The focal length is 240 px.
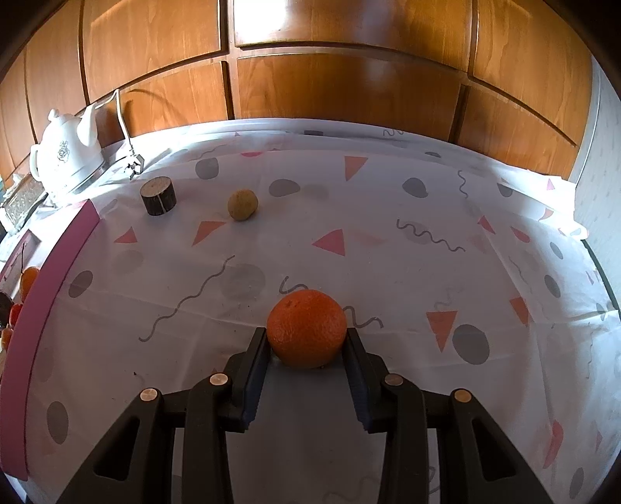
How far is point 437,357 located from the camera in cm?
11.6

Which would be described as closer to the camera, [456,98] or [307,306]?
[307,306]

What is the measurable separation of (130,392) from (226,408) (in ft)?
0.27

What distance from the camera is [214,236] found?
182 millimetres

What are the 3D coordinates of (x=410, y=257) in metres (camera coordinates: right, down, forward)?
(0.079, -0.010, 0.169)

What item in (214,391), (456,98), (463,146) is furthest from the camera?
(463,146)

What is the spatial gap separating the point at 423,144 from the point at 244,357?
383 millimetres

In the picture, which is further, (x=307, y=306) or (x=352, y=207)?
(x=352, y=207)

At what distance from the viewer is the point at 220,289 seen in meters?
0.15

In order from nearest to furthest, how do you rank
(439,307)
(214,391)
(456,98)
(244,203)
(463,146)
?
(214,391)
(439,307)
(244,203)
(456,98)
(463,146)

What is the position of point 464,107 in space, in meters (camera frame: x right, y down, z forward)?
(0.266, -0.273, 0.261)

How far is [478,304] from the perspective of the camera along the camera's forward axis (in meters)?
0.14

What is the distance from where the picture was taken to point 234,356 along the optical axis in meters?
0.10

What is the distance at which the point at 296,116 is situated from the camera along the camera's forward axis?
33.1 cm

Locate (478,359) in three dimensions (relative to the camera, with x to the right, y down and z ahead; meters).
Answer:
(0.107, 0.055, 0.111)

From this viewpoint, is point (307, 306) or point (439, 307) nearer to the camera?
point (307, 306)

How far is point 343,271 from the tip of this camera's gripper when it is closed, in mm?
52

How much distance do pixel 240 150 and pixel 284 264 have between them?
0.21 m

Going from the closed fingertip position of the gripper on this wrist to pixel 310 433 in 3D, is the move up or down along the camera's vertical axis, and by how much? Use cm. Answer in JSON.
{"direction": "down", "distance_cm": 3.9}

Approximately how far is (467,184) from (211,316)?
291 millimetres

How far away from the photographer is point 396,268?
16.1 cm

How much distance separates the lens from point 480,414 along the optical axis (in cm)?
5.1

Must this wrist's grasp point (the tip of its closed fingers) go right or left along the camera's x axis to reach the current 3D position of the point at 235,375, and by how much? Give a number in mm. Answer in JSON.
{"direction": "left", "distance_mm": 28}

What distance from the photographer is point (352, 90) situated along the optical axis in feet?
0.94

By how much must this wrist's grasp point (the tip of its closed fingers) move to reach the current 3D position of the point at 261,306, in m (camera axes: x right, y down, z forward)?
(-0.028, -0.015, 0.011)

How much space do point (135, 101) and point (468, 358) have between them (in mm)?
607

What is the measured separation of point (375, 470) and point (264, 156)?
10.62 inches
